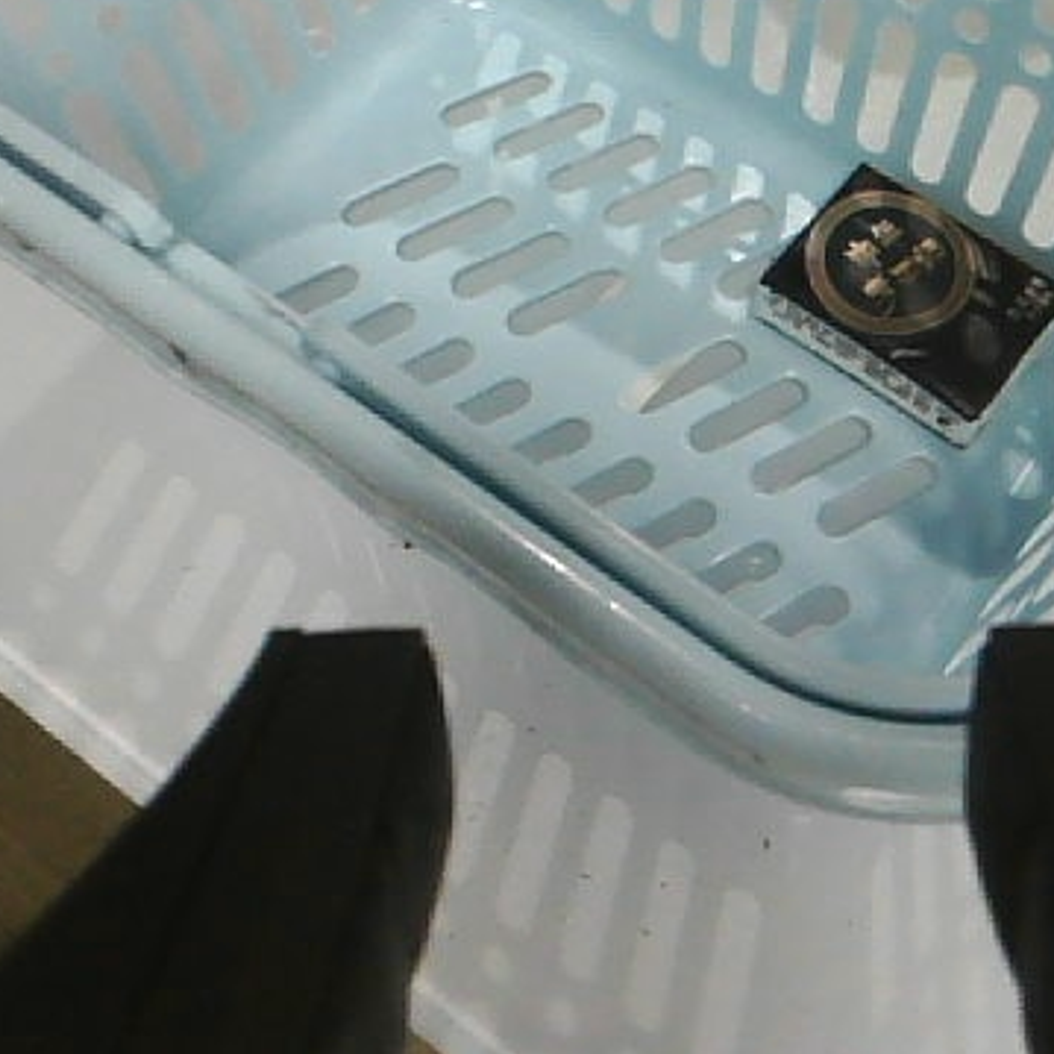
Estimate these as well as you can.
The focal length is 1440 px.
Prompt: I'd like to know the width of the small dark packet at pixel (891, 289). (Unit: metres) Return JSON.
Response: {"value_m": 0.071}

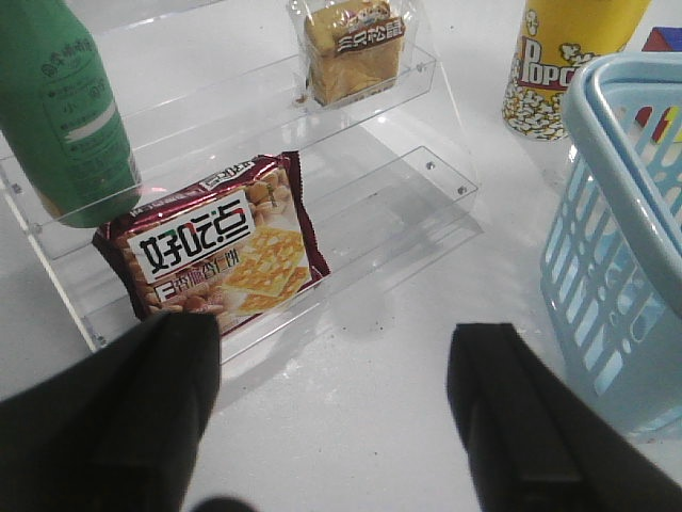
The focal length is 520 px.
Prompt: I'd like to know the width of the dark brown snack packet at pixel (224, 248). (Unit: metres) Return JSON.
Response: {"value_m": 0.136}

